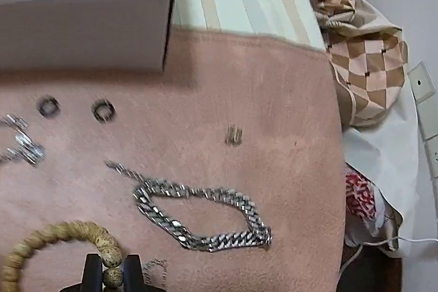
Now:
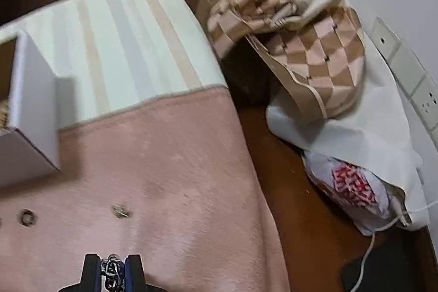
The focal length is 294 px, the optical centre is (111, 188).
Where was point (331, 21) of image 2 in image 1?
[381, 44]
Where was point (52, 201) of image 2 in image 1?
[142, 101]
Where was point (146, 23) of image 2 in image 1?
out of view
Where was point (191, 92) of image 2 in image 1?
[302, 47]
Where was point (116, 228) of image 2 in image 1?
[220, 153]
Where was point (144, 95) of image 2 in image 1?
[257, 28]
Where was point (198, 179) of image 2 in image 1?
[306, 131]
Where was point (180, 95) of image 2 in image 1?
[292, 44]
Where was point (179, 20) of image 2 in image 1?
out of view
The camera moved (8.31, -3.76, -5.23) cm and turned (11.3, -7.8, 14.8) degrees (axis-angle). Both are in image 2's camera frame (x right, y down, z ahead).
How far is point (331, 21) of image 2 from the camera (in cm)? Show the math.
Match in image 1: (381, 44)
Lens distortion: too large to triangulate
Depth by eye ≈ 41.2 cm
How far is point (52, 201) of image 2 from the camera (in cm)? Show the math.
Match in image 1: (142, 101)
Lens distortion: small
Corrected for the turn = (142, 101) rotated by (-11.3, 7.8, -14.8) degrees = (165, 150)
Shift in x = 165 - 52 = 113 px
Pixels from centre = 165 - 111 = 54 px
Depth = (focal length * move right - pixels from centre * move ahead) / shift = (294 * 8.31 - 54 * (-5.23)) / 113 = (2443.14 - (-282.42)) / 113 = 2725.56 / 113 = 24.1 cm
